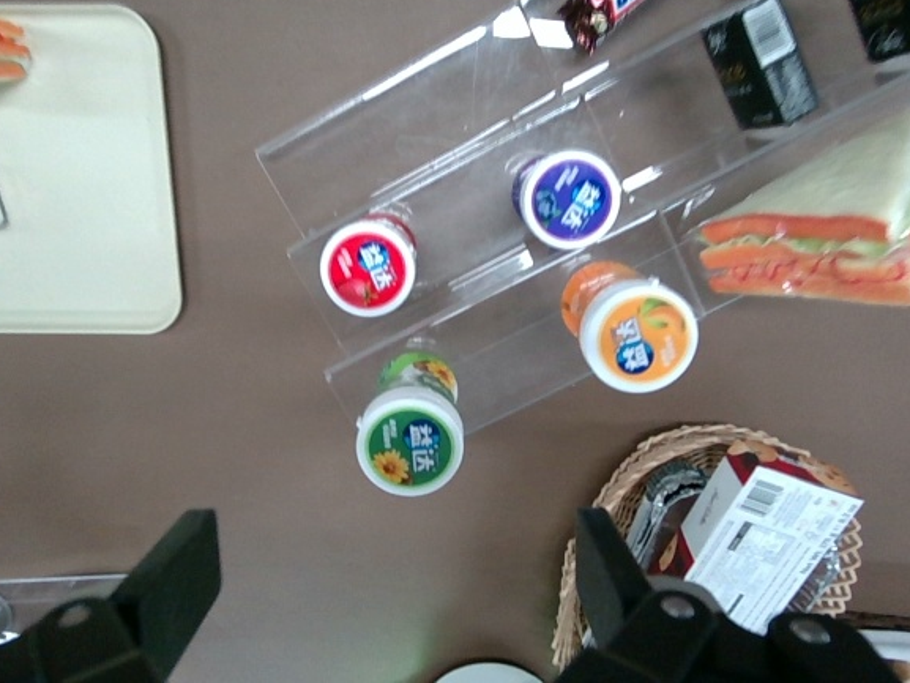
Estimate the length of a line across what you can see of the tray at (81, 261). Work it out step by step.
Real size ≈ 27.2 cm
Edge pixels: (55, 5), (55, 332)
Size in the image = 332 - 5 = 327 px
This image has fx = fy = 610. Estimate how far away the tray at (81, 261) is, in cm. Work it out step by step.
Depth = focal length * real size / size in the image = 610 * 27.2 / 327 = 50.7 cm
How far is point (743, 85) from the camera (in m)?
0.373
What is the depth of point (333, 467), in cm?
56.6
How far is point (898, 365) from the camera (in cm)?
53.3
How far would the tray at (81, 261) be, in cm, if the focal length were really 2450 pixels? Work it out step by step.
Depth = focal length * real size / size in the image = 2450 * 27.2 / 327 = 203.8 cm
